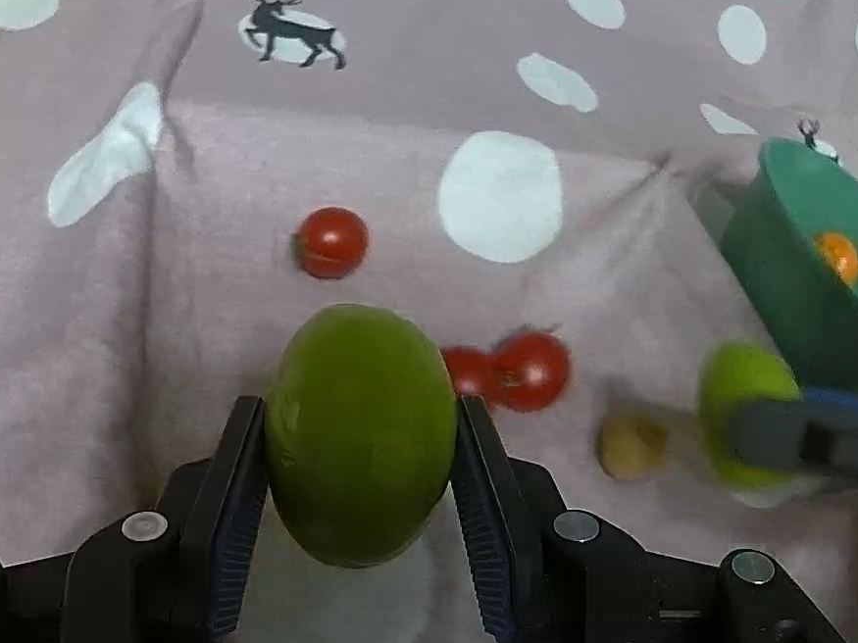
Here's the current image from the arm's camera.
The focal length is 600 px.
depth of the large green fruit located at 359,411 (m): 0.097
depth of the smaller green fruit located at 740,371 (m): 0.137
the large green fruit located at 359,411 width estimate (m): 0.033
